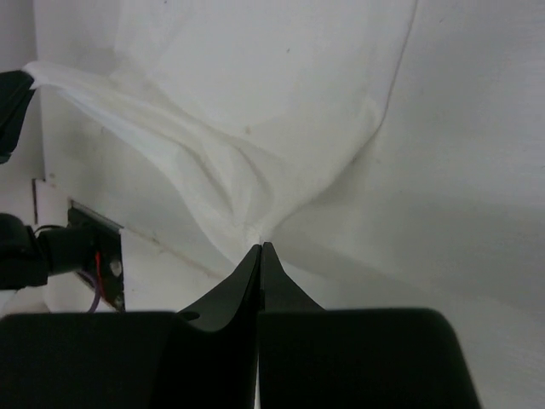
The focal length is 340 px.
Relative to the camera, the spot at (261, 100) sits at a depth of 24 cm.
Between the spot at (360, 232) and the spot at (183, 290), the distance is 20 cm.
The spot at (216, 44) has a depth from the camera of 26 cm.
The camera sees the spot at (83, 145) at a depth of 48 cm.
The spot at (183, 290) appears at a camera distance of 32 cm.
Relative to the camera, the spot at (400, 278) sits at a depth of 18 cm.
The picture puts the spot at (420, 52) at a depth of 16 cm.
